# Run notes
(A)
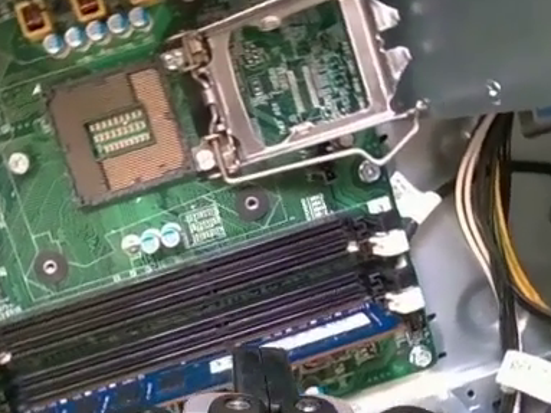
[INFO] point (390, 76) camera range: 17.9 centimetres
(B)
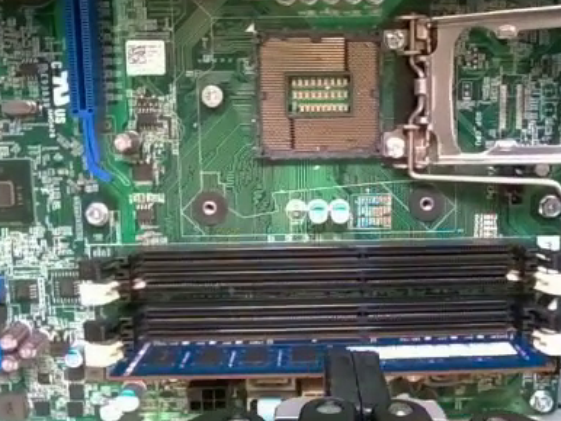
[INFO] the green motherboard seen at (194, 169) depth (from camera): 20.0 centimetres
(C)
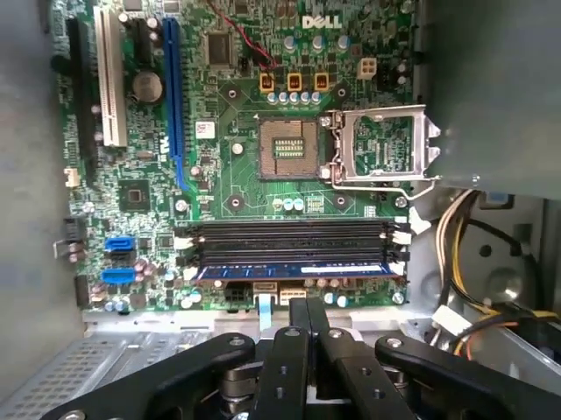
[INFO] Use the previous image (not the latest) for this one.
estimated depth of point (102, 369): 20.9 centimetres
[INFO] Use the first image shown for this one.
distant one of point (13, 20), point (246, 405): point (13, 20)
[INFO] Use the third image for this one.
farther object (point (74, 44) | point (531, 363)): point (74, 44)
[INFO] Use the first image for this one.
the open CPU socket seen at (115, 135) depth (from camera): 19.3 centimetres
